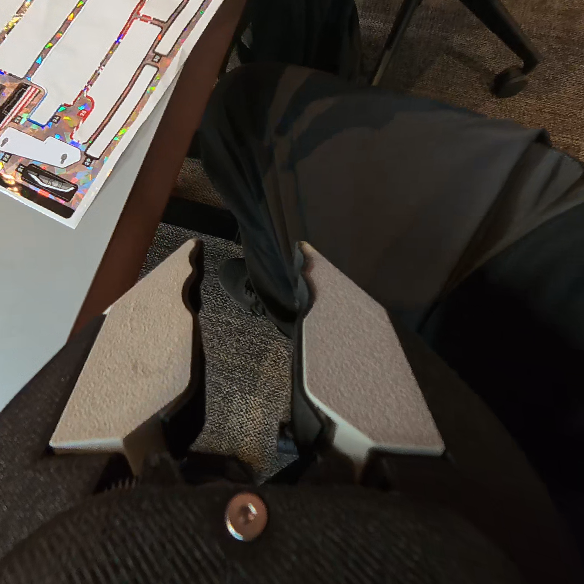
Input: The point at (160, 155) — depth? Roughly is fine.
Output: 14cm
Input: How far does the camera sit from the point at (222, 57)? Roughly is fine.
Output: 16cm
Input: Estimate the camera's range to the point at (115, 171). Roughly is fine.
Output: 12cm
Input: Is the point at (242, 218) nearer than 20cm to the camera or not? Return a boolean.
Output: false
